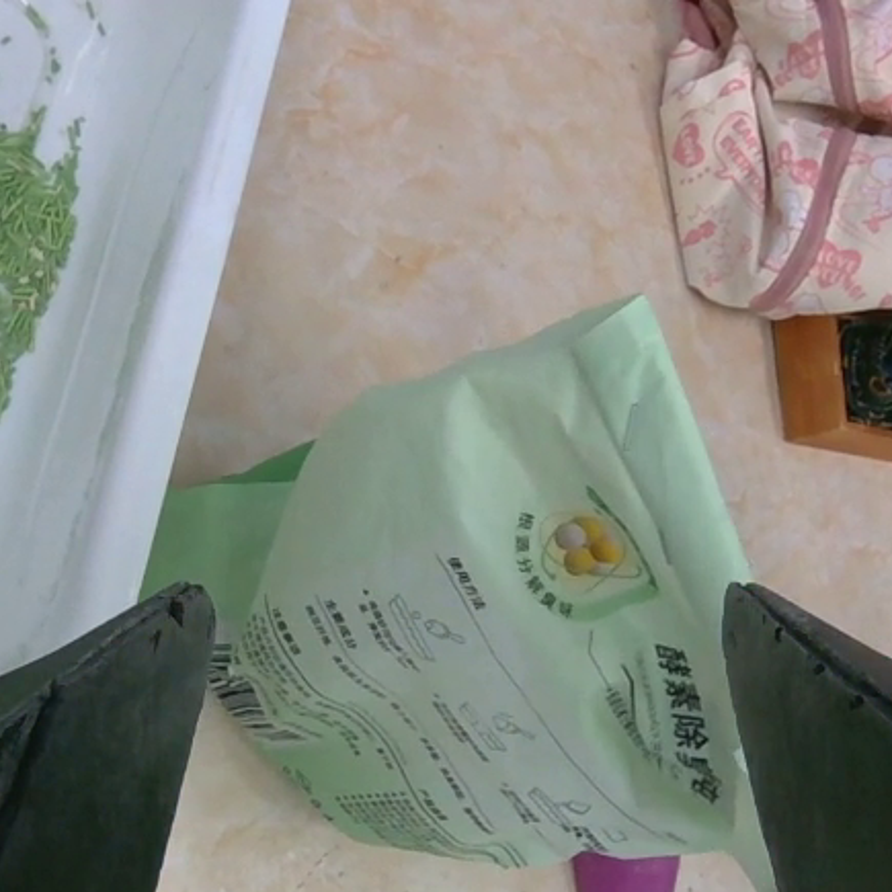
Operator: How far ahead of the fingertips is the purple scoop, measured along the gripper's pointing direction? A rough figure will do.
Robot: 6 cm.
Operator: How far ahead of the fingertips is the litter bag located at 466,569, measured along the gripper's pointing direction? A rough figure will do.
Robot: 6 cm.
Operator: Checking alignment with the purple scoop: does the arm go left or right?
Robot: Right.
